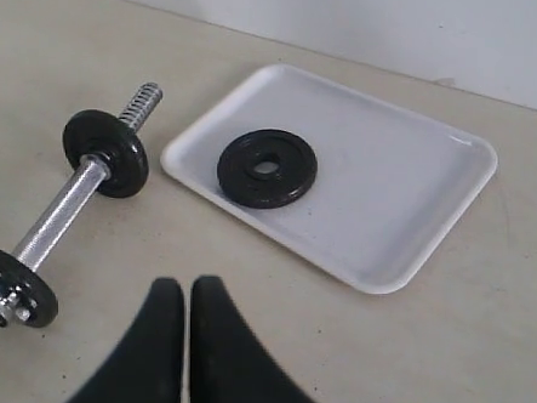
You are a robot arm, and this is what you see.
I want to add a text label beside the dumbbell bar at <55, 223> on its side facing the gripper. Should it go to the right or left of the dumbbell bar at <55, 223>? Right.
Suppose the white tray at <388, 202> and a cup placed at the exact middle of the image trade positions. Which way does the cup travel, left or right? Right.
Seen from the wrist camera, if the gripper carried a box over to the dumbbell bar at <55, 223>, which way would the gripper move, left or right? Left.
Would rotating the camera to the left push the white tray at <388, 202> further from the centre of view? Yes.
